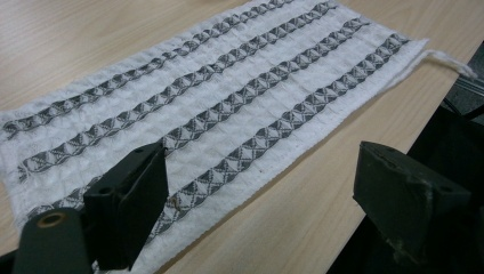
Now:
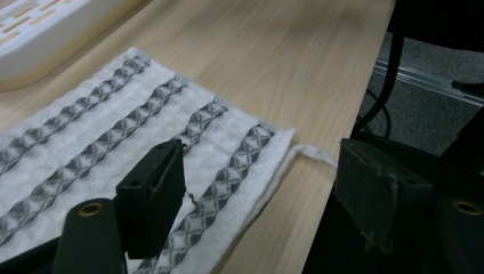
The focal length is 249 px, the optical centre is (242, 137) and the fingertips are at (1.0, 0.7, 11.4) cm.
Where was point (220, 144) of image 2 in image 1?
[356, 50]
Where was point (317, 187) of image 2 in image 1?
[438, 85]
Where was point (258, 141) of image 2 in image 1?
[389, 50]
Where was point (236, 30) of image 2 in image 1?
out of view
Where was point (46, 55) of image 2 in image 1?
out of view
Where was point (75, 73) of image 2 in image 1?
out of view
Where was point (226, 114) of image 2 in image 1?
[366, 27]
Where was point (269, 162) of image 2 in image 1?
[399, 64]
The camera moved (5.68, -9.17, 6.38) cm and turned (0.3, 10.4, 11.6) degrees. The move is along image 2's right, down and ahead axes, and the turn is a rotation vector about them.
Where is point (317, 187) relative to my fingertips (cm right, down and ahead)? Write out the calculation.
Same point in image 1: (438, 85)
Lens distortion: small
Without the rotation = (438, 85) rotated by (-0.3, -10.4, -11.6) degrees = (361, 62)
Parallax in y = 62 - 187 = -125 px
Pixels from centre = 62 - 137 = -75 px
Depth = (focal length * move down - pixels from centre * move ahead) / parallax = (249 * (-9.17) - (-75) * 6.38) / (-125) = (-2283.33 - (-478.5)) / (-125) = -1804.83 / (-125) = 14.4 cm
Right of the camera = (x - centre x) * depth / focal length = (317 - 242) * 14.4 / 249 = 4.3 cm
Down from the camera = (y - centre y) * depth / focal length = (187 - 137) * 14.4 / 249 = 2.9 cm
Offset = (right, down, depth) - fingertips = (4.3, 2.9, 14.4) - (1.0, 0.7, 11.4) = (3.3, 2.2, 3.0) cm
If I closed now, would that point be between the fingertips? no
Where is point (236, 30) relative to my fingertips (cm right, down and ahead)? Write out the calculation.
Same point in image 1: out of view, so can't triangulate
Depth ~ 20.3 cm
Right of the camera = (x - centre x) * depth / focal length = (236 - 242) * 20.3 / 249 = -0.5 cm
Down from the camera = (y - centre y) * depth / focal length = (30 - 137) * 20.3 / 249 = -8.7 cm
Offset = (right, down, depth) - fingertips = (-0.5, -8.7, 20.3) - (1.0, 0.7, 11.4) = (-1.5, -9.4, 8.9) cm
If I closed now, would that point be between the fingertips? no
